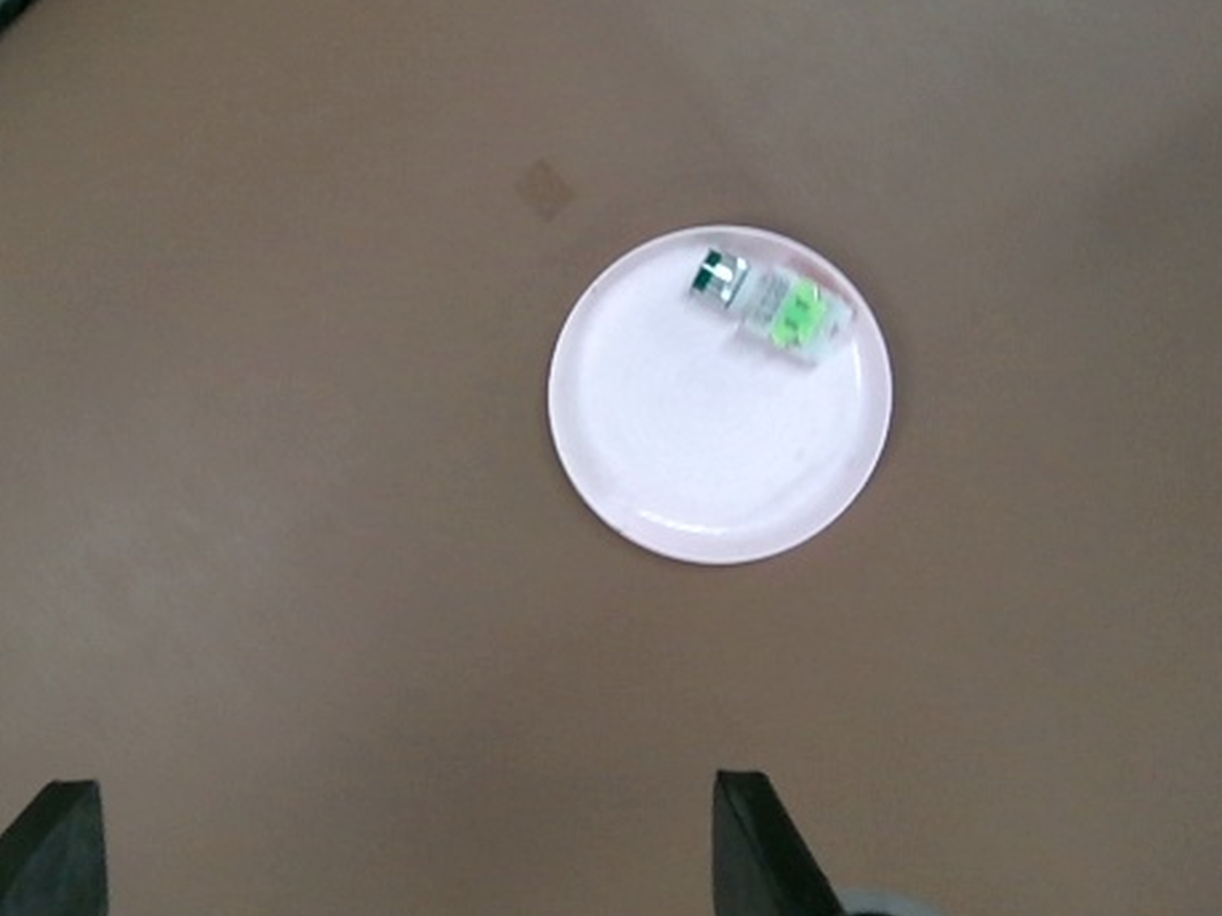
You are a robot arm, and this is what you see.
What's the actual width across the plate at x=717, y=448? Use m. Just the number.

0.184

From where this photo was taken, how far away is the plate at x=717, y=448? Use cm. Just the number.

57.9

